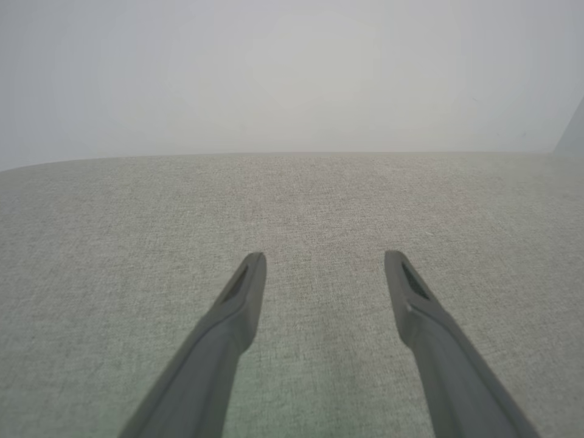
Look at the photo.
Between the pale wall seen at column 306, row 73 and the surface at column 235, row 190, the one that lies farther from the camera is the pale wall seen at column 306, row 73.
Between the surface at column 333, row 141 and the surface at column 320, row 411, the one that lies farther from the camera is the surface at column 333, row 141.
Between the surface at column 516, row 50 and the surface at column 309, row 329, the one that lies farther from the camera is the surface at column 516, row 50.
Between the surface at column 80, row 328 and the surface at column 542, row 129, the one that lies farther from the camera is the surface at column 542, row 129.
